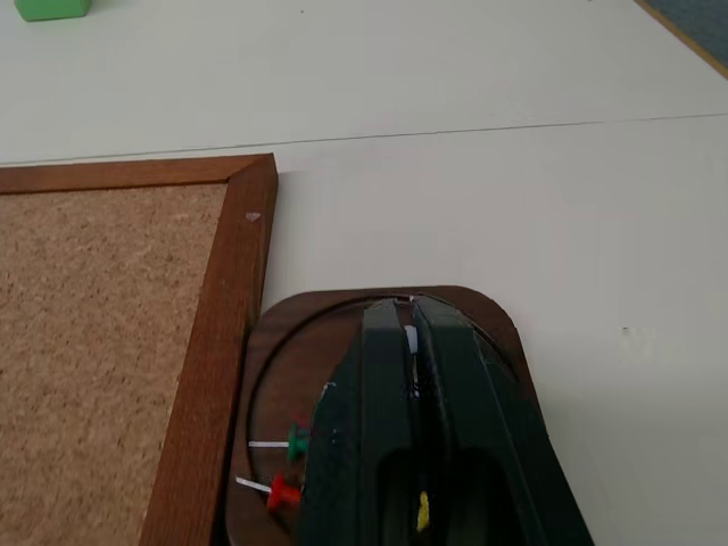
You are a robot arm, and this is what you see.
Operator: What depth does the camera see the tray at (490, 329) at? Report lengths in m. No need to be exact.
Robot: 0.15 m
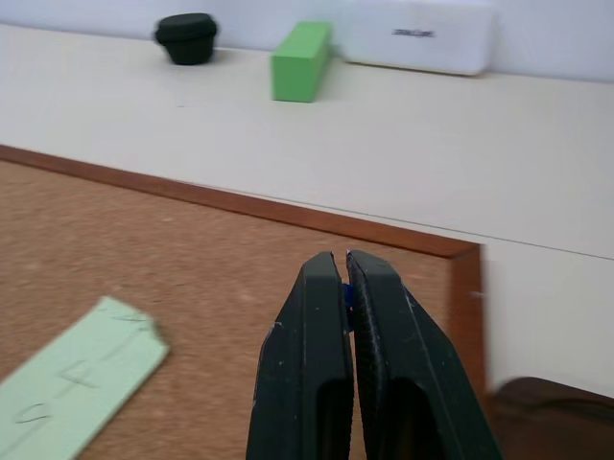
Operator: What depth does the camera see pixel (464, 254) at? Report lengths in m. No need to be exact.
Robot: 0.21 m
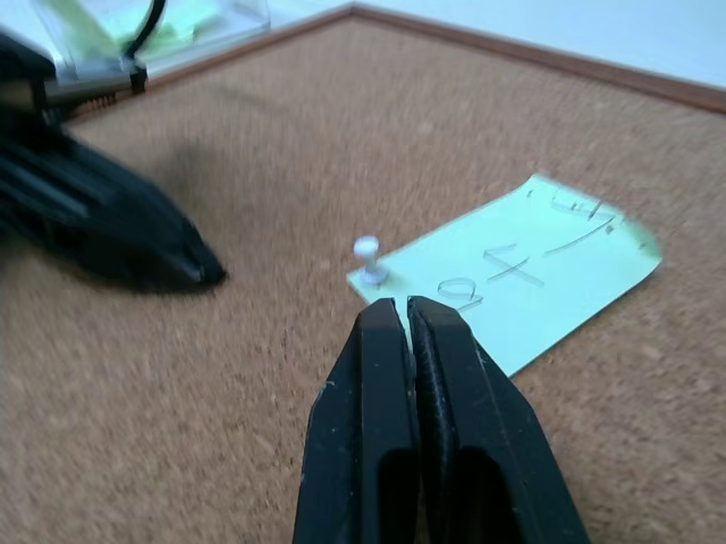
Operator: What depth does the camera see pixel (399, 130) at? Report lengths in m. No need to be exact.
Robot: 0.18 m
